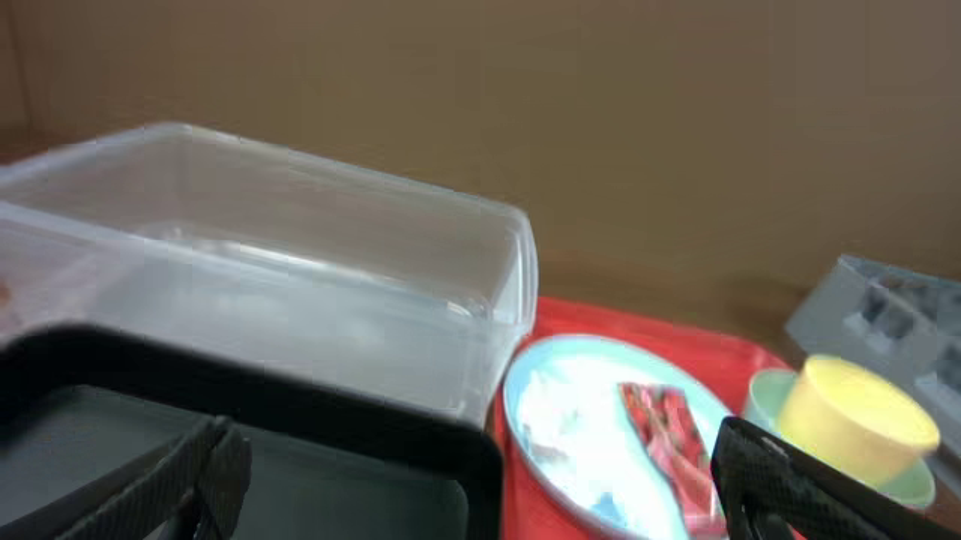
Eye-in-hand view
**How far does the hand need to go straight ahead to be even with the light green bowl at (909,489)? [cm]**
16 cm

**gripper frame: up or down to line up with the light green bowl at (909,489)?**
down

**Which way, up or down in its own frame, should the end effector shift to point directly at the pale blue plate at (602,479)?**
down

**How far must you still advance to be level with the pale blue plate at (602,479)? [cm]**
15 cm

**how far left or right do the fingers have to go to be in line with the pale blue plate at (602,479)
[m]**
0.08 m to the right

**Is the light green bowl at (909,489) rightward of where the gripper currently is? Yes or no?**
yes

